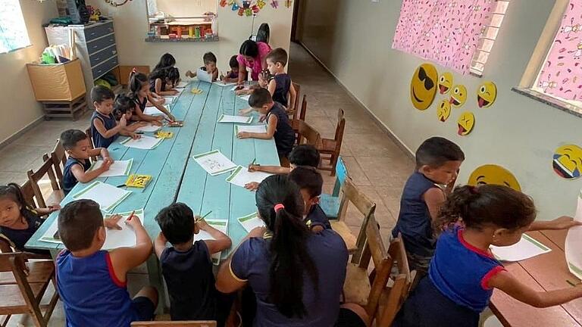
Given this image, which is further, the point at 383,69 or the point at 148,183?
the point at 383,69

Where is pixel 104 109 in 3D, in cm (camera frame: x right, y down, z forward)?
(-143, -42, 253)

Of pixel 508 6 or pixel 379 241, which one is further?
pixel 508 6

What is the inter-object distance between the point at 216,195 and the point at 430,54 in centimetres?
293

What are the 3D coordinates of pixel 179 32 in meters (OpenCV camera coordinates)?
(-1.87, -2.20, 5.50)

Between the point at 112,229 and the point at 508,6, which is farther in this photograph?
the point at 508,6

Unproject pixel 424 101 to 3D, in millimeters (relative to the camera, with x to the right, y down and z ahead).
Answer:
(1540, -711, 3785)

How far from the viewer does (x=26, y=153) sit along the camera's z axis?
3566 mm

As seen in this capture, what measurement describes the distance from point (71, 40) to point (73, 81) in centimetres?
56

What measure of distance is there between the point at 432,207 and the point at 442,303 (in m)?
0.53

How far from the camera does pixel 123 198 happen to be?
5.70 feet

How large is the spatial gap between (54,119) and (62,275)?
13.1 feet

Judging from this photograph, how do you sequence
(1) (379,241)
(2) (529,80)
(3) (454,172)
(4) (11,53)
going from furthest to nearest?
(4) (11,53), (2) (529,80), (3) (454,172), (1) (379,241)

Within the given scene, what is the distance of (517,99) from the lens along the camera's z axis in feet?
8.37

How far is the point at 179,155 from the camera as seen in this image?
2.23 m

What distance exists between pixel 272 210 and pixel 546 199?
2.17 m

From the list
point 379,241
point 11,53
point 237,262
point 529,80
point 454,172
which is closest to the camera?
point 237,262

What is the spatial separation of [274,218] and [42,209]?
1.52 m

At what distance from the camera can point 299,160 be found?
6.66 feet

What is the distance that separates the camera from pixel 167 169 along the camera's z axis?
204 centimetres

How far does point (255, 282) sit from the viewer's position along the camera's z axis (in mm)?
1172

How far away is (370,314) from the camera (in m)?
1.47

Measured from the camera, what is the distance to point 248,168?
211 centimetres
